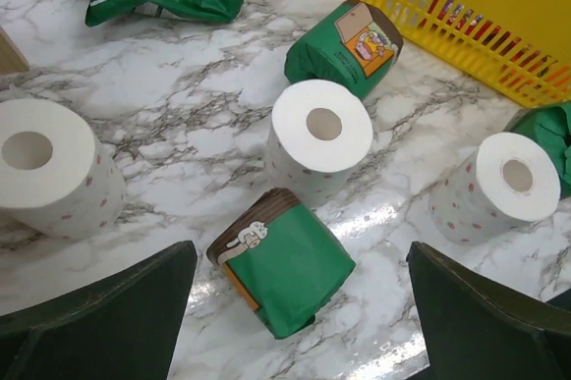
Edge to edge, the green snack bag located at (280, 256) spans 0.11 m.
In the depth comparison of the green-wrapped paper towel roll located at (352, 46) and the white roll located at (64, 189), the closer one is the white roll.
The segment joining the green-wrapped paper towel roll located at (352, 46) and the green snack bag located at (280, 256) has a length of 0.26 m.
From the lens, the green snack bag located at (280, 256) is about 0.36 m away.
